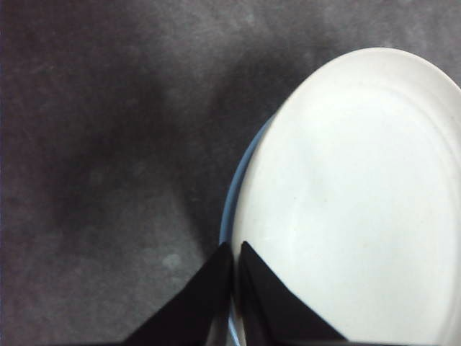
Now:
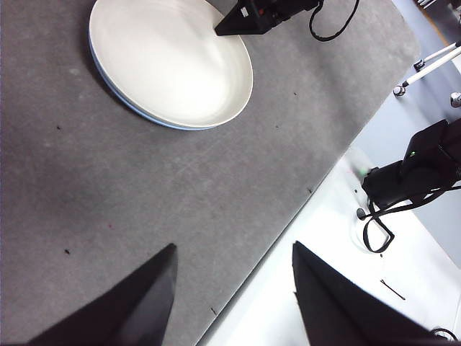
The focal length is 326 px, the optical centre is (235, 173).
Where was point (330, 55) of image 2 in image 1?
out of view
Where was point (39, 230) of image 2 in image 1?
out of view
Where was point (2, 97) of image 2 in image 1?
[10, 328]
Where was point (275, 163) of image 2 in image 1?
out of view
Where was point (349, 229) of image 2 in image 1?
out of view
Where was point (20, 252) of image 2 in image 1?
out of view
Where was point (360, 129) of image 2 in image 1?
out of view
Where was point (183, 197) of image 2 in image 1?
out of view
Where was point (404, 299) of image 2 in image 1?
out of view
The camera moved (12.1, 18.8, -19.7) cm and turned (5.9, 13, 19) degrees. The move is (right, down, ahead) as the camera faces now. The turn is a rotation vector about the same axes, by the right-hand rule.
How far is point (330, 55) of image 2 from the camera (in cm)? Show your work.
Same point in image 1: out of view, so can't triangulate
Depth ≈ 61.1 cm
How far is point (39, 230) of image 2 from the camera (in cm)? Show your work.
Same point in image 1: out of view, so can't triangulate
Depth ≈ 29.2 cm
